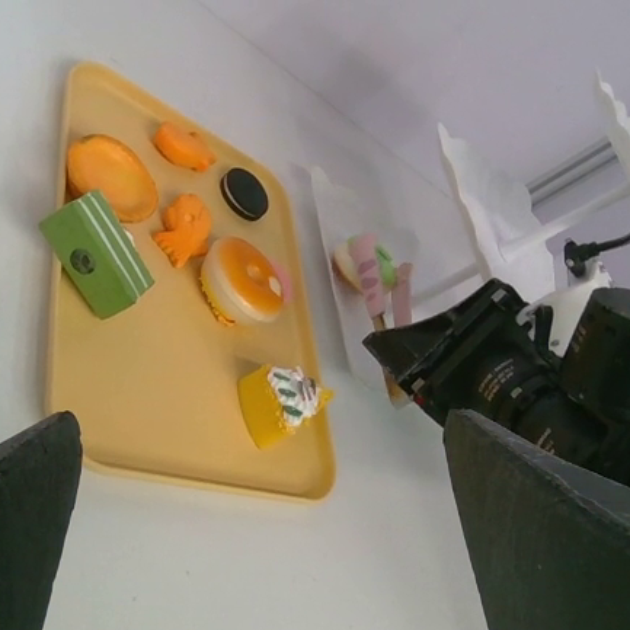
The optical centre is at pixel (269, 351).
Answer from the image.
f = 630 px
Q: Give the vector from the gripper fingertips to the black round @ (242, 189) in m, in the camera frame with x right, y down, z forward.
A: (-0.021, -0.153, 0.375)
